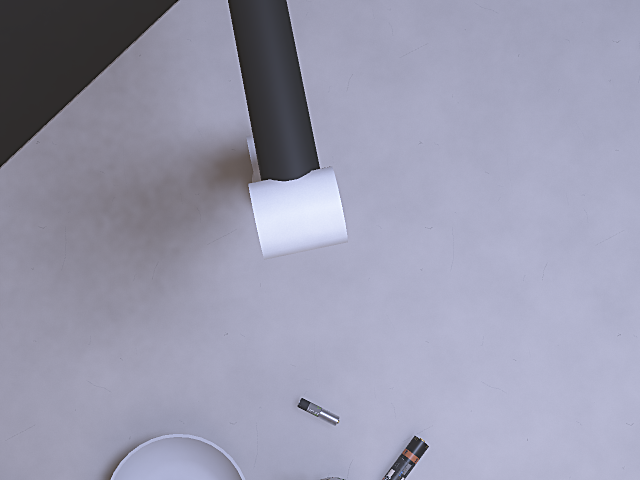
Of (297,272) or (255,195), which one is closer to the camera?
(255,195)

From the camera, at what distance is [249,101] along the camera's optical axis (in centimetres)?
84.4

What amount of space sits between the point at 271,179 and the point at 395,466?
0.516 m

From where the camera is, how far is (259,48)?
84.3cm

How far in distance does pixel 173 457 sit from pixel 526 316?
0.391 meters

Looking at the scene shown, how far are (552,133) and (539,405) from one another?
0.288 m

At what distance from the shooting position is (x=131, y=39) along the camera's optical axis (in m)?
2.078

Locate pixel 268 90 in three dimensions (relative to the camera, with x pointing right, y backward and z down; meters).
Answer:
(-0.035, -0.834, -0.101)

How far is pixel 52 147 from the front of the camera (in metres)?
1.317

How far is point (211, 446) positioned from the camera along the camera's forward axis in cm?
123.0

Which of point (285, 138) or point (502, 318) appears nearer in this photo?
point (285, 138)

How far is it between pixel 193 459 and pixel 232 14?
0.548 meters

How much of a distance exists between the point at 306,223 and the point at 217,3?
1.962 feet

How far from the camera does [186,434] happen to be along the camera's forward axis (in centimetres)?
122.9

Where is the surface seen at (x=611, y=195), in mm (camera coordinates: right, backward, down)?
(308, -1305, -47)

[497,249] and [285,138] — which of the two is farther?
[497,249]

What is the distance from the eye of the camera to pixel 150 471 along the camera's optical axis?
125.4 cm

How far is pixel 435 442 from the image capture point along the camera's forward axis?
1.267 meters

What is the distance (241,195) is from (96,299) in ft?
0.612

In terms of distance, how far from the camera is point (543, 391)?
1274 millimetres

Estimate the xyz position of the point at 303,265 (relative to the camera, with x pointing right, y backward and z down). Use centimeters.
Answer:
(-1.7, -129.6, 2.7)
